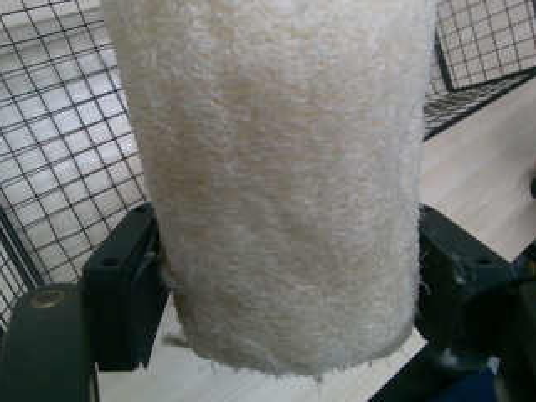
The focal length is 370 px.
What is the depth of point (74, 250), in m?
0.206
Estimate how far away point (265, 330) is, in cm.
6.7
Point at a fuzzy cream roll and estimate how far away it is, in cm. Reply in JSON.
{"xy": [275, 86], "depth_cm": 5.0}
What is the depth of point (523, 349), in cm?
6.1
